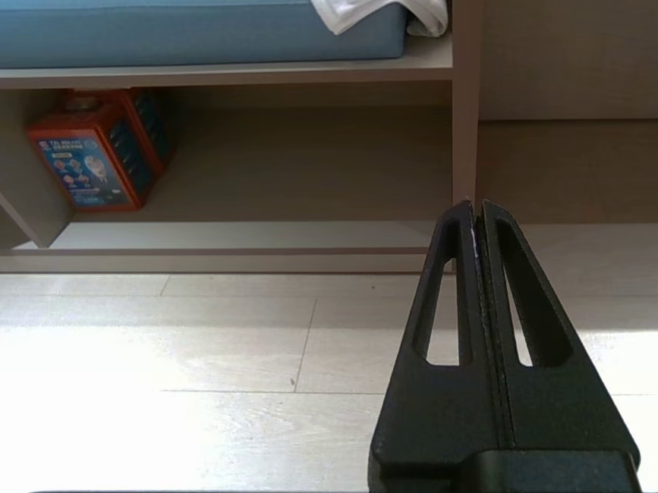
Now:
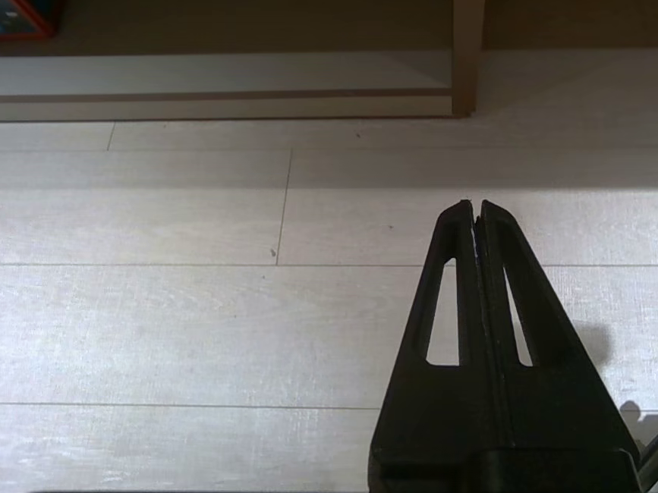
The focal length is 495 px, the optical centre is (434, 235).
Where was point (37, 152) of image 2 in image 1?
[100, 297]
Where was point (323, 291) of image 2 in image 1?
[335, 416]
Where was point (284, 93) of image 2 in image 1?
[316, 250]
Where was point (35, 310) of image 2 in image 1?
[66, 431]
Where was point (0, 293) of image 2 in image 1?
[38, 414]
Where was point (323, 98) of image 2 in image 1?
[347, 254]
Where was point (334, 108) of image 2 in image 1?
[354, 263]
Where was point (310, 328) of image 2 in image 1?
[320, 450]
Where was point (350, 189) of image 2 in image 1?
[364, 328]
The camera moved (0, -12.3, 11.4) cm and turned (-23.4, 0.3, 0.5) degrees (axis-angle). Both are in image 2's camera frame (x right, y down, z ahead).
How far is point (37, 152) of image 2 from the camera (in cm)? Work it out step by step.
Match in image 1: (100, 297)
Lens distortion: too large to triangulate
Estimated depth ≈ 79.7 cm
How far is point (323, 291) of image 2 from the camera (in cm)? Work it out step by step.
Match in image 1: (335, 416)
Lens distortion: small
Without the rotation = (335, 416) rotated by (23.4, -0.3, -0.5) degrees = (339, 207)
Parallax in y = 207 − 291 = -84 px
Pixels from centre = 207 − 235 = -28 px
Depth = (focal length × move down − pixels from centre × move ahead) ÷ parallax = (495 × (-12.3) − (-28) × 11.4) ÷ (-84) = (-6088.5 − (-319.2)) ÷ (-84) = -5769.3 ÷ (-84) = 68.7 cm
